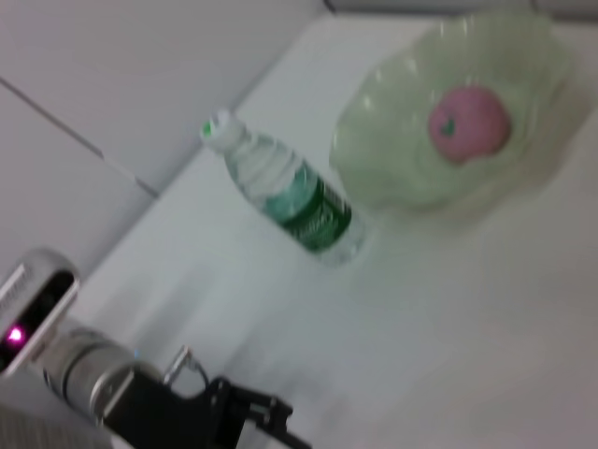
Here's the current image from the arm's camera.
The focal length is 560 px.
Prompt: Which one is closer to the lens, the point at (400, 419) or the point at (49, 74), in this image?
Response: point at (400, 419)

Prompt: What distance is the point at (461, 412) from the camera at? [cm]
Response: 37.4

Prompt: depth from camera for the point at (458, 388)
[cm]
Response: 38.4

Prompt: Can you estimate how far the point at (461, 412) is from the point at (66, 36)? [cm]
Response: 65.3

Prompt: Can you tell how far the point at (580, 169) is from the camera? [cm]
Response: 42.5

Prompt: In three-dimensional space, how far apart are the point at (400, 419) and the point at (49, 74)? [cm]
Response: 62.0

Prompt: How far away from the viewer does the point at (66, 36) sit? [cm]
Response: 73.2

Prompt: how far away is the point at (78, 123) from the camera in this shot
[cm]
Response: 78.1

